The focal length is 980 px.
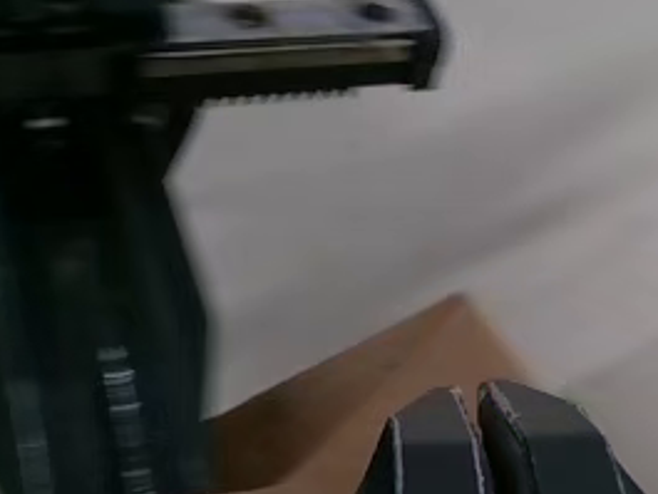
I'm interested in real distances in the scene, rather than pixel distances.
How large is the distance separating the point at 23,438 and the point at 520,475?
5.4 cm

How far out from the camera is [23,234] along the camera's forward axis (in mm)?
124

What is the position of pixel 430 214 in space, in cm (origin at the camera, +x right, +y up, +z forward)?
(2.4, 0.7, 22.9)

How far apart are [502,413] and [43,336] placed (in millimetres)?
54

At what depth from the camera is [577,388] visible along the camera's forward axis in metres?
0.178

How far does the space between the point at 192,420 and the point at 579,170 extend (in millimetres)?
139

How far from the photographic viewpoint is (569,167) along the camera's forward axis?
0.224m

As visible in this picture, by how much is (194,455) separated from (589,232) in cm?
12.5

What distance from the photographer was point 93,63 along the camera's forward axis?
12.8 cm

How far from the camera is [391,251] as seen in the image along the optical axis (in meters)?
0.225

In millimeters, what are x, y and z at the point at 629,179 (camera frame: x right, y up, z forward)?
(66, 15, 213)

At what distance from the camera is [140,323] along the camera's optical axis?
0.383 feet

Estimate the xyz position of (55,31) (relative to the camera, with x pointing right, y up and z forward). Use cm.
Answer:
(-3.3, 2.6, 12.5)

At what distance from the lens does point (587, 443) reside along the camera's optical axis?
0.076m

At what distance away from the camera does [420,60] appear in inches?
5.71

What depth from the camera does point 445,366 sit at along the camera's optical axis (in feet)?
0.491

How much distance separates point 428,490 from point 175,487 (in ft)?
0.131
